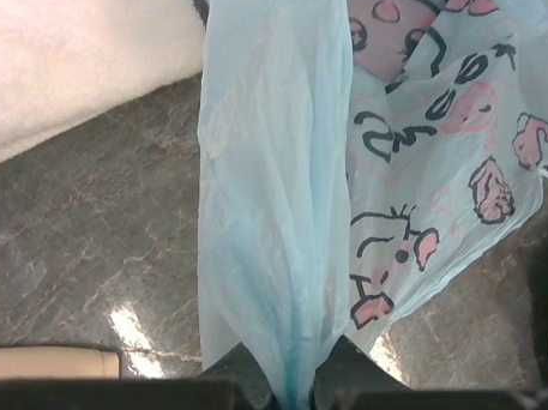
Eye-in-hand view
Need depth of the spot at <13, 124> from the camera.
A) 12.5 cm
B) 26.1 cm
B
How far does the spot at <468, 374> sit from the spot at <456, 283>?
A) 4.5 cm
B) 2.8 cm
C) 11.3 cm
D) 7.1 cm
D
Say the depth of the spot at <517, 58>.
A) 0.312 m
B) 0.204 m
A
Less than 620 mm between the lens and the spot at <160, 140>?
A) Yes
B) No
A
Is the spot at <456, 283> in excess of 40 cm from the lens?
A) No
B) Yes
A
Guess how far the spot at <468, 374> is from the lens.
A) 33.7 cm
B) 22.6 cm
A
